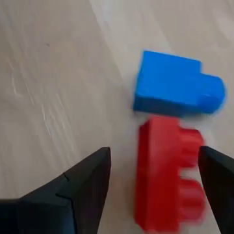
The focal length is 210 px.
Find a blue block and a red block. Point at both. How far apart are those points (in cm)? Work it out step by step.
Blue block: pixel (175, 89), depth ≈ 12.7 cm
Red block: pixel (169, 170), depth ≈ 11.6 cm
Offset in the image plane ≈ 4.6 cm
Depth offset = 12.7 - 11.6 = 1.1 cm
Distance = √(offset in the image plane² + depth offset²) = √(4.6² + 1.1²) = 4.7 cm
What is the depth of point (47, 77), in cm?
15.7
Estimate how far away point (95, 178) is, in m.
0.08
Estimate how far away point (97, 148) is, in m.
0.15
